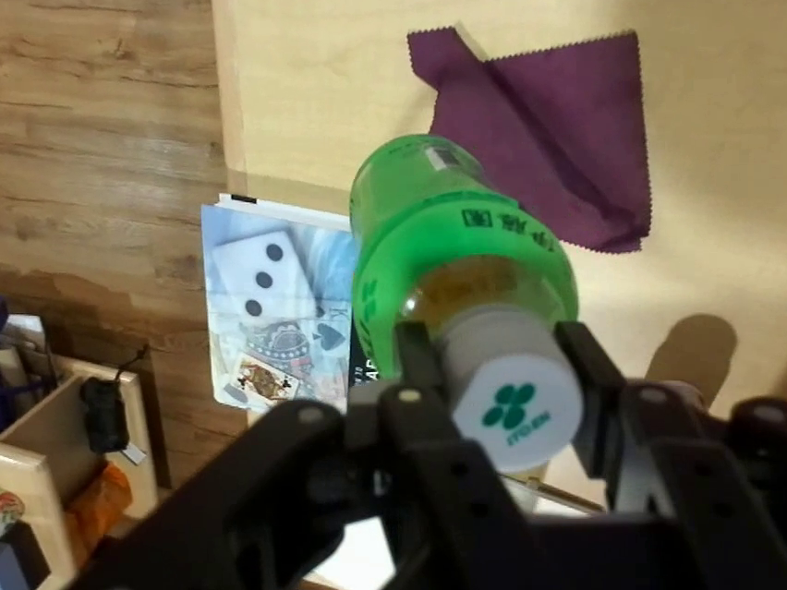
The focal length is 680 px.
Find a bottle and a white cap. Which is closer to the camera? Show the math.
Bottle: at (462, 261), depth ~ 17.8 cm
White cap: at (514, 393), depth ~ 14.4 cm
Compare the depths: 14.4 < 17.8
Closer: white cap
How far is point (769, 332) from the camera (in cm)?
47.0
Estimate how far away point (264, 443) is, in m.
0.111
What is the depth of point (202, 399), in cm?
188.9
